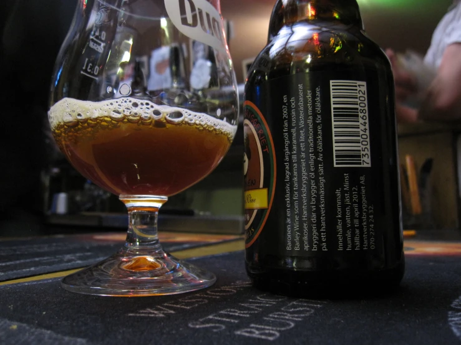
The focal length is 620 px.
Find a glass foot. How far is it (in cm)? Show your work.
Position in the image: (138, 276)
Edges: (61, 281), (213, 274)
Size in pixels = √((213 − 61)² + (281 − 274)²) = 152 px
Actual size ≈ 7.0 cm
Depth = focal length × actual size ÷ size in pixels = 620 × 7.0 ÷ 152 = 28.6 cm
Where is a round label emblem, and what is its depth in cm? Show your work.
Position in the image: (257, 172)
Edges: (251, 102), (254, 240)
Size in pixels = √((254 − 251)² + (240 − 102)²) = 138 px
Actual size ≈ 6.2 cm
Depth = focal length × actual size ÷ size in pixels = 620 × 6.2 ÷ 138 = 27.9 cm
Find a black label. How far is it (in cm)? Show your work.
Position in the image: (317, 166)
Edges: (314, 73), (319, 255)
Size in pixels = √((319 − 314)² + (255 − 73)²) = 182 px
Actual size ≈ 7.7 cm
Depth = focal length × actual size ÷ size in pixels = 620 × 7.7 ÷ 182 = 26.2 cm
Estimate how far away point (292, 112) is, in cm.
26.5
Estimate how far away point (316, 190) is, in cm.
25.9
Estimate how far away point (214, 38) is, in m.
0.324
